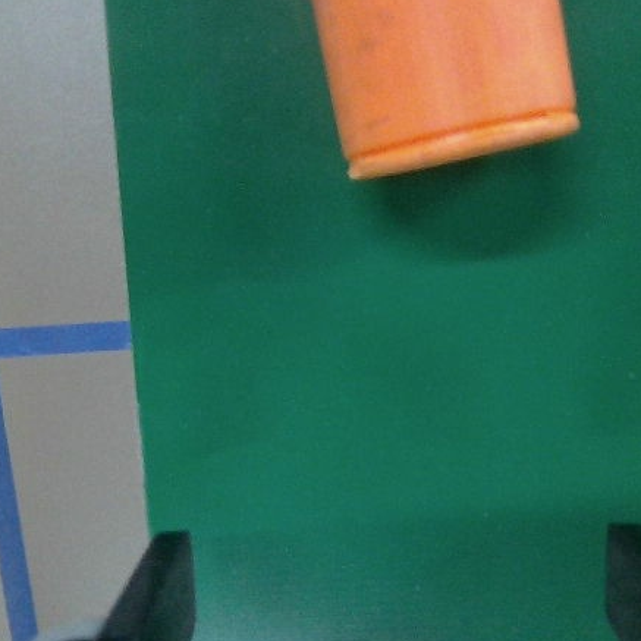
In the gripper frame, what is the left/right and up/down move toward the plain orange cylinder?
right: 0.7 centimetres, up: 10.8 centimetres

